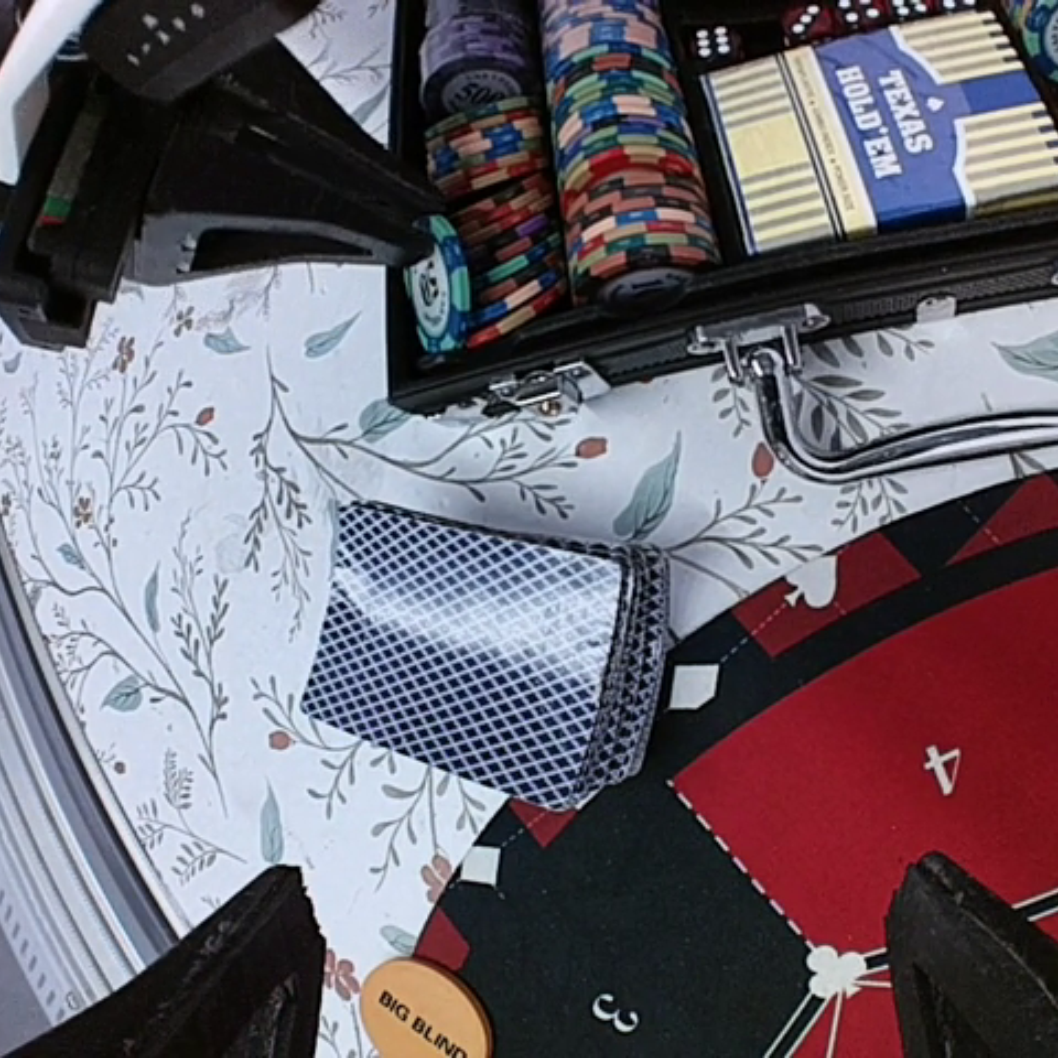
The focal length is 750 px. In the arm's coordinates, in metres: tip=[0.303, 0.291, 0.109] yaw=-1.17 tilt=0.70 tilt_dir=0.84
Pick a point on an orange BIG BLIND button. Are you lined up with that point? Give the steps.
Orange BIG BLIND button: at (426, 1015)
Going straight down, the gripper lands at: (729, 788)
Gap right in the picture ≈ -0.094 m
Gap up in the picture ≈ -0.081 m
Picture right, in the arm's axes = (cos(yaw), sin(yaw)) = (cos(-1.17), sin(-1.17)) = (0.390, -0.921)
Picture up, in the arm's axes = (-sin(yaw), cos(yaw)) = (0.921, 0.390)
Move = gap right × picture right + gap up × picture up = -0.094 × (0.390, -0.921) + (-0.081) × (0.921, 0.390) = (-0.111, 0.055) m
Goal = tip + move = (0.303, 0.291) + (-0.111, 0.055) = (0.192, 0.346) m
Distance to move = √((-0.111)² + 0.055²) = 0.124 m
Lined up (within 0.02 m)? 0.124 ≥ 0.02, so no
